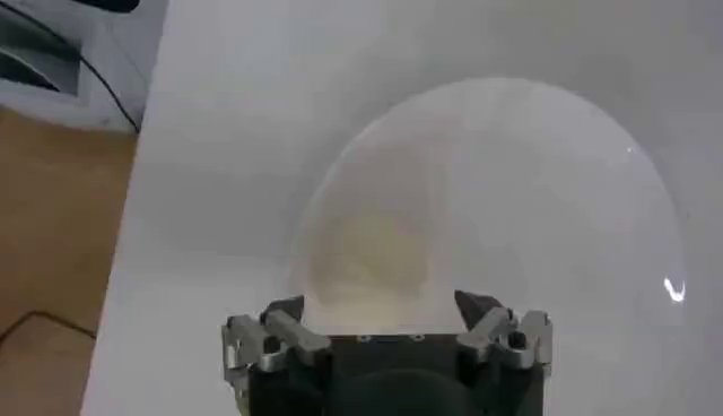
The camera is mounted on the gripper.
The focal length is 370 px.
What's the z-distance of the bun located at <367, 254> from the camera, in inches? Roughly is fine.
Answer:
10in
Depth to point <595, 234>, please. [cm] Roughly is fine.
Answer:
29cm
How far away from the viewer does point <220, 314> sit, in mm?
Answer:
251mm
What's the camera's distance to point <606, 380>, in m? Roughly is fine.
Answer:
0.30m
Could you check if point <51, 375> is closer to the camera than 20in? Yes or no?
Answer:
no
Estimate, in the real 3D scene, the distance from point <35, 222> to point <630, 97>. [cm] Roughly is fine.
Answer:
105cm
